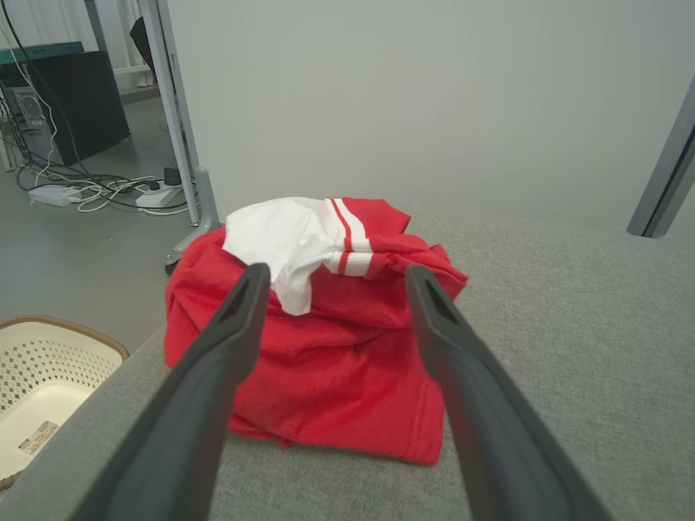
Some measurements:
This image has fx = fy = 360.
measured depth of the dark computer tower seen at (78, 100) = 55.8 inches.
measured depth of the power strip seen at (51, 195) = 49.0 inches.
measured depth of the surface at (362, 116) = 28.0 inches.
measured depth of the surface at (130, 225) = 43.3 inches.
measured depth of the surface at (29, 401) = 24.3 inches.
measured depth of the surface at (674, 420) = 8.0 inches.
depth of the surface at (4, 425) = 22.9 inches.
